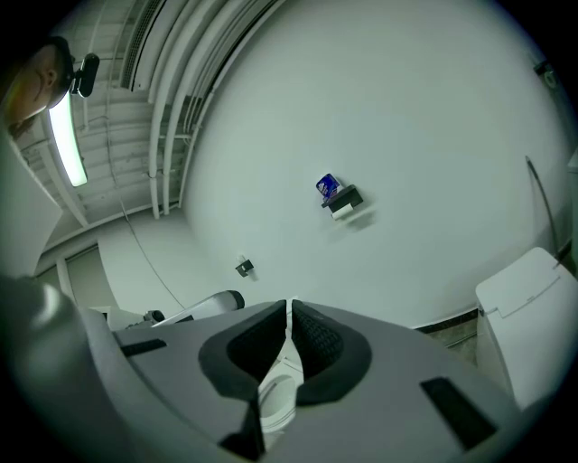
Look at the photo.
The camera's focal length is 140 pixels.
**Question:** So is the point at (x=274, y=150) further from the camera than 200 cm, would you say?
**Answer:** Nope

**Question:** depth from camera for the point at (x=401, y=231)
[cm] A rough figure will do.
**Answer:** About 55 cm

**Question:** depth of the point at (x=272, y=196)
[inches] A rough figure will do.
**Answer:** About 36 in

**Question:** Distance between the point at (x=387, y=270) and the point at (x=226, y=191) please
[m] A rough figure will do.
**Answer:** About 1.39 m

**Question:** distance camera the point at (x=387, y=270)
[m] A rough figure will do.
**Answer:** About 0.64 m

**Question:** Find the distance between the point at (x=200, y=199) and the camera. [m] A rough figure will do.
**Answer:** About 1.53 m

